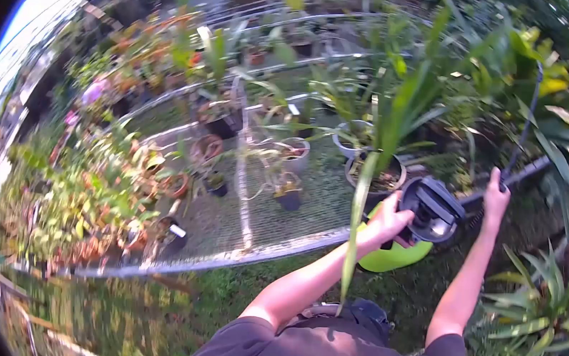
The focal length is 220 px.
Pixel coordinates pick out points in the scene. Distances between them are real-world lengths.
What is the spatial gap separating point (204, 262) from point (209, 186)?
0.35 m

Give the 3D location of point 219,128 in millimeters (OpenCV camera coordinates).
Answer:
(-340, -258, 1095)

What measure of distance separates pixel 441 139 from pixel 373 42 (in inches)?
43.08

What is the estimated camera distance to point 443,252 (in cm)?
110.9

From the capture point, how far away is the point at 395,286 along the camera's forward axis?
117.8cm

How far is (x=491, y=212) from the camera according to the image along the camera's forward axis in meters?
0.29

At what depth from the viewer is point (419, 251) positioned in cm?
43.0

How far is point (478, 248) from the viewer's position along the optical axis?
29.7cm

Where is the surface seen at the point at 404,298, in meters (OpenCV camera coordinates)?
(0.776, 0.798, 1.136)

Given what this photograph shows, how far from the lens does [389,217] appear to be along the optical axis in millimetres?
352

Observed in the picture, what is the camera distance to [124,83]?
140.2 centimetres

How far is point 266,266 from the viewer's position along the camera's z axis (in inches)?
57.85

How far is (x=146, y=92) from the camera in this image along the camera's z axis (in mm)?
1614

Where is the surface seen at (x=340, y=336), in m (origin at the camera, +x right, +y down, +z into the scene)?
(0.097, 0.291, 0.317)

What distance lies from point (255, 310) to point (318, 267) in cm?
14.1

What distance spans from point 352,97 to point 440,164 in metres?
0.54
